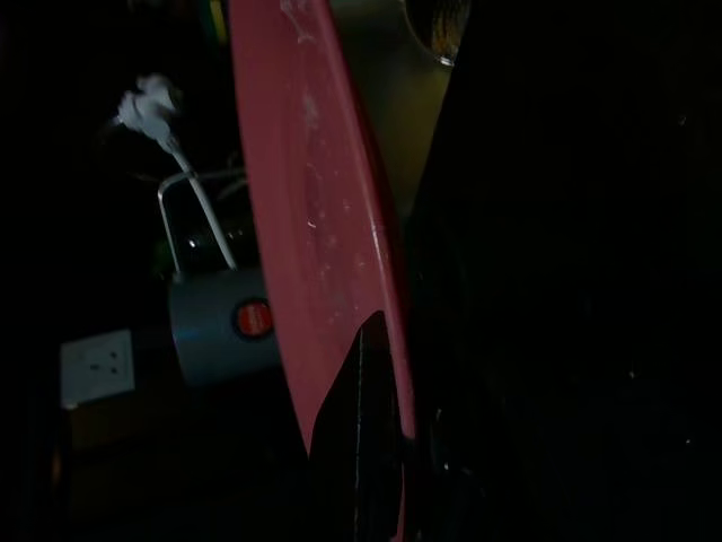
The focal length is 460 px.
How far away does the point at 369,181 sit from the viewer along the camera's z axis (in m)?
0.073

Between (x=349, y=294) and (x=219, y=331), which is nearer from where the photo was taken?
(x=349, y=294)

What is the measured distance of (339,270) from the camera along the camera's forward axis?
0.594 feet

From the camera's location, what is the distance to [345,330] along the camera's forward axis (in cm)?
18.8

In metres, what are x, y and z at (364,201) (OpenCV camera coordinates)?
(0.000, -0.011, 0.073)

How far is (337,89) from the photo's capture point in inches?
2.95

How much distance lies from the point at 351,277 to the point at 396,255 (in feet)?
0.306

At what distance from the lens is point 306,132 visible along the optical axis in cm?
17.3

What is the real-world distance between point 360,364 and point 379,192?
31mm

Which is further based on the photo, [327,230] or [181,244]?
[181,244]

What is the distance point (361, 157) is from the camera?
0.239 feet

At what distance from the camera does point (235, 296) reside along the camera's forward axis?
0.465 metres

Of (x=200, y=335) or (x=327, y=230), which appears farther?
(x=200, y=335)

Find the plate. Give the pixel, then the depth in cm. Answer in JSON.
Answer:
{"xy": [306, 226], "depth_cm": 20.6}

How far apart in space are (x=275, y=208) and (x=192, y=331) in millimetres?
262

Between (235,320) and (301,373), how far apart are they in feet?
0.786

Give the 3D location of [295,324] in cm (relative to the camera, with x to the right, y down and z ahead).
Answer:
(-3.6, 2.9, 23.7)

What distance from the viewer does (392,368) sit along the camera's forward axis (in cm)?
7.9
